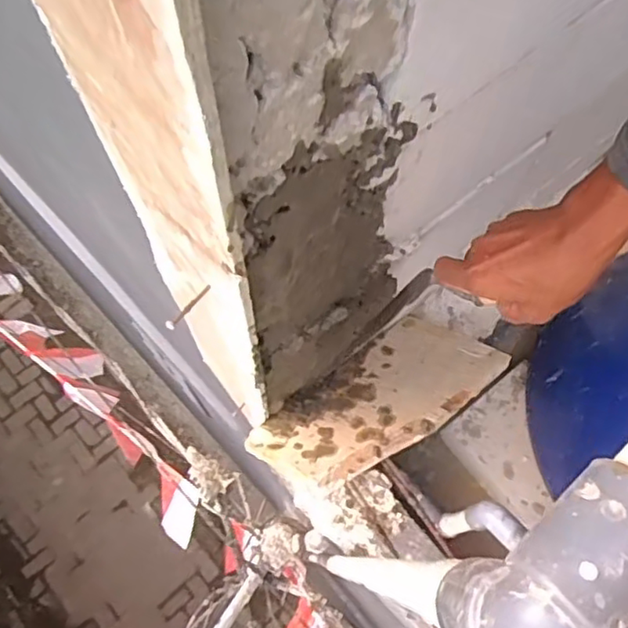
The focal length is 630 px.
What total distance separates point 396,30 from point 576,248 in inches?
8.45

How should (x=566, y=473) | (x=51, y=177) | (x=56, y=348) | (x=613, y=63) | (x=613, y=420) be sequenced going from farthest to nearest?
1. (x=51, y=177)
2. (x=56, y=348)
3. (x=566, y=473)
4. (x=613, y=420)
5. (x=613, y=63)

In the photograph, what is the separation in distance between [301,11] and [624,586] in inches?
8.89

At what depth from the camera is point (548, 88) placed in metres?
0.638

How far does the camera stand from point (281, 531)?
96.7 cm

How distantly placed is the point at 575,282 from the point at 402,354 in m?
0.429

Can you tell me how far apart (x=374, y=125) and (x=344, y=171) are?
0.031 metres

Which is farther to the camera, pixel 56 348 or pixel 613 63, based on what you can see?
pixel 56 348

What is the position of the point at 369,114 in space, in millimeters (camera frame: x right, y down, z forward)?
(31, -110, 346)

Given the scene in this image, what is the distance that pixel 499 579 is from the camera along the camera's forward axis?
0.592ft

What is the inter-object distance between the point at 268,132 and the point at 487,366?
60.1 cm

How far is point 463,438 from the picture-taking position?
1.072 m

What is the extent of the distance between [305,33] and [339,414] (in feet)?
1.818

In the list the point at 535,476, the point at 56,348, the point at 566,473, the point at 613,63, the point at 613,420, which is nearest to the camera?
the point at 613,63

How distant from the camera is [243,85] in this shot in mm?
262

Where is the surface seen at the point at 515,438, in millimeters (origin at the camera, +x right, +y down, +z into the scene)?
(345, 214, 1079)

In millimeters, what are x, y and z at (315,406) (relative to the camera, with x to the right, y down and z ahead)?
(2, 114, 777)

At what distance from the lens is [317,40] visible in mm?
271

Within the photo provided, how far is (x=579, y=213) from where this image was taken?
0.432 m

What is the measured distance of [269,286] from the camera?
0.448m

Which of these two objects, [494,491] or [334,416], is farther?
[494,491]

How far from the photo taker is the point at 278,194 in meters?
0.353
